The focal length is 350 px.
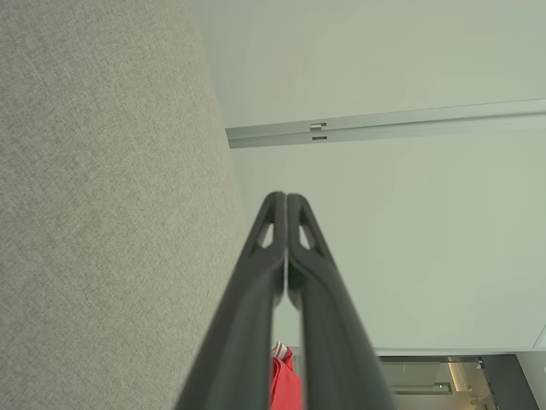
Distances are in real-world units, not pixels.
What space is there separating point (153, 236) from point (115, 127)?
0.084 m

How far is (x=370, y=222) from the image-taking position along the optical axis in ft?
2.971

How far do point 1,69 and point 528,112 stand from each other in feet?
2.792

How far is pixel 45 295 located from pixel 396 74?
68.0cm

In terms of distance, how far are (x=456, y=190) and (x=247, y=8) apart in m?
0.618

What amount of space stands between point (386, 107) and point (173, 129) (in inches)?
21.64

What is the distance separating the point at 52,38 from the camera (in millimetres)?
163

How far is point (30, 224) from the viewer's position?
156mm

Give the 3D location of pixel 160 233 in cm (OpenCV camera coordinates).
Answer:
(-8.6, 2.1, 26.2)

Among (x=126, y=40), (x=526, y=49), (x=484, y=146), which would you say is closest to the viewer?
(x=126, y=40)

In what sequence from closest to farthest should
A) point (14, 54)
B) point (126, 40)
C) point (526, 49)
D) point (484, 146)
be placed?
1. point (14, 54)
2. point (126, 40)
3. point (526, 49)
4. point (484, 146)

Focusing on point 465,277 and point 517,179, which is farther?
point 465,277

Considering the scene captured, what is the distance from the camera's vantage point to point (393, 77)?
2.189 ft

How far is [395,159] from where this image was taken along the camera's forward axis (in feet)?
2.580

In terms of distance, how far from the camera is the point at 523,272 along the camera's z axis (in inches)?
37.56

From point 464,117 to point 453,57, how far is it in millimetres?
132

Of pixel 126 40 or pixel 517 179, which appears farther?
pixel 517 179

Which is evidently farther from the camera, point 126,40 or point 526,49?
point 526,49

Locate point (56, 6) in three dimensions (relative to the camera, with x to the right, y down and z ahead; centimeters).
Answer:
(-11.0, -10.1, 16.4)

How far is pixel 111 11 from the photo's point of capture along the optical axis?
206 mm

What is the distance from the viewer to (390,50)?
636 millimetres

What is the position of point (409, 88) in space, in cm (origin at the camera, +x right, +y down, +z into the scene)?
(27.3, -23.3, 67.8)

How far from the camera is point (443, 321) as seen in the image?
111.7cm
